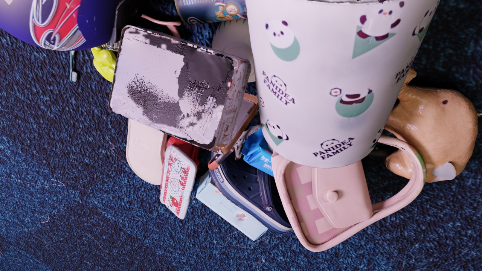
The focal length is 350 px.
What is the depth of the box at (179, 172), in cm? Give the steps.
Opposite edges: (187, 142), (171, 211)
Actual size across the line of sight ≈ 15.6 cm
Size in the image = √((187 - 171)² + (211 - 142)²) = 71 px
Distance = focal length × actual size / size in the image = 350 × 15.6 / 71 = 76.9 cm
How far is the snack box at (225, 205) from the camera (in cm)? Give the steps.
Opposite edges: (199, 181), (258, 238)
Actual size across the line of sight ≈ 18.3 cm
Size in the image = √((258 - 199)² + (238 - 181)²) = 82 px
Distance = focal length × actual size / size in the image = 350 × 18.3 / 82 = 78.1 cm
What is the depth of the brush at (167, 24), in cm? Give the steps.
Opposite edges: (100, 46), (177, 29)
Actual size across the line of sight ≈ 13.8 cm
Size in the image = √((177 - 100)² + (46 - 29)²) = 79 px
Distance = focal length × actual size / size in the image = 350 × 13.8 / 79 = 61.1 cm
